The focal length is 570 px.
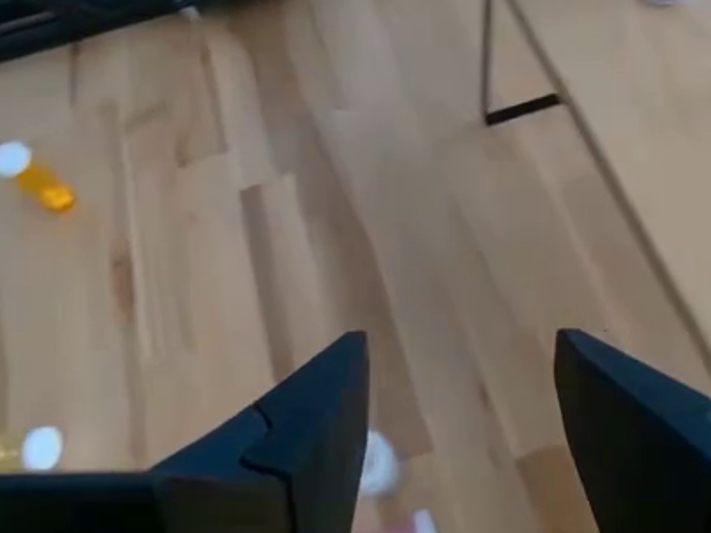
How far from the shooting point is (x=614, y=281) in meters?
0.38

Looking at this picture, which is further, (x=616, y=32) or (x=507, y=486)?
(x=507, y=486)

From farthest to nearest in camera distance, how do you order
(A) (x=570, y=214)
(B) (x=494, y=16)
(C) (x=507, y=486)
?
(B) (x=494, y=16) > (A) (x=570, y=214) > (C) (x=507, y=486)

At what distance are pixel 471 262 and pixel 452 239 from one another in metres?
0.02

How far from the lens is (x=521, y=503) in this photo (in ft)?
1.09

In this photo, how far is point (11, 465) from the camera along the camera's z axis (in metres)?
0.40

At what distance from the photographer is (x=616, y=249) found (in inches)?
15.17

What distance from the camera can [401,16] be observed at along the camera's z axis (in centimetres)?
50.8

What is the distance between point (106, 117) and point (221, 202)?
14.9cm

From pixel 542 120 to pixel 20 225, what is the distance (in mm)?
425

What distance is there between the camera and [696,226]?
0.740ft

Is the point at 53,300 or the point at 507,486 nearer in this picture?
the point at 507,486

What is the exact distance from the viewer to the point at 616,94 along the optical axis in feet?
0.85

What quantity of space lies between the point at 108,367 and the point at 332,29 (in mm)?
336

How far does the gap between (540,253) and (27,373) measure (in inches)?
14.60

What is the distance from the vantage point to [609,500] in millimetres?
81

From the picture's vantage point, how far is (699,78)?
0.849 feet

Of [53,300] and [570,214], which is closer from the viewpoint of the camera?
[570,214]

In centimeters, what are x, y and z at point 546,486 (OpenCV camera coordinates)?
(11.5, 13.2, 33.4)

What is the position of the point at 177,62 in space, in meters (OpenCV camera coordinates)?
(-0.159, -0.184, 0.532)

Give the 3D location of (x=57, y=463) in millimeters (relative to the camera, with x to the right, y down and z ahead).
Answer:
(-192, 128, 395)

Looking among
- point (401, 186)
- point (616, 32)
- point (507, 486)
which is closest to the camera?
point (616, 32)

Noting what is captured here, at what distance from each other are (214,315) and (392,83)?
0.776 ft
